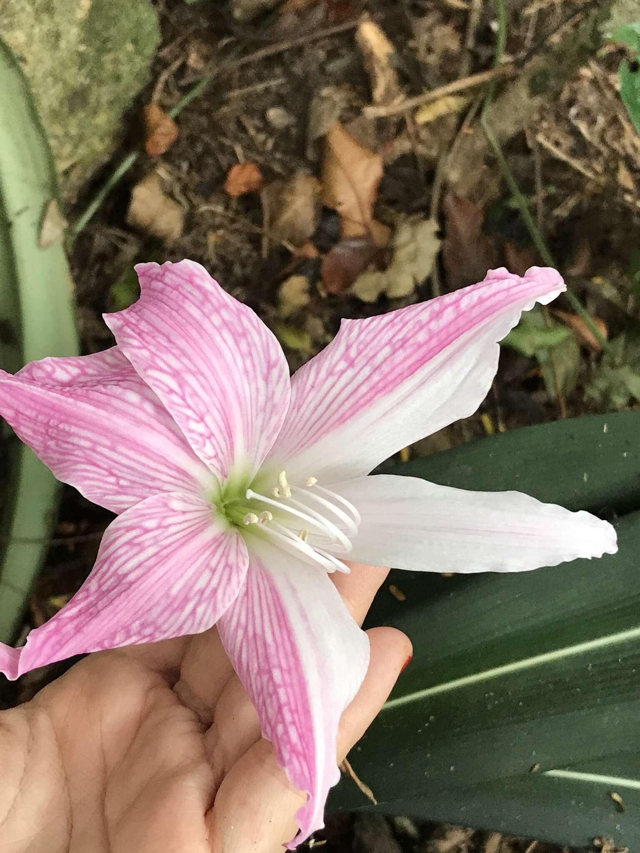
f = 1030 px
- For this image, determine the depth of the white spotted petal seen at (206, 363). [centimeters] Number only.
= 22.5
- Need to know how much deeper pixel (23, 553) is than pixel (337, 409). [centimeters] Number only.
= 7.0
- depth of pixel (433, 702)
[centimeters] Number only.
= 27.6
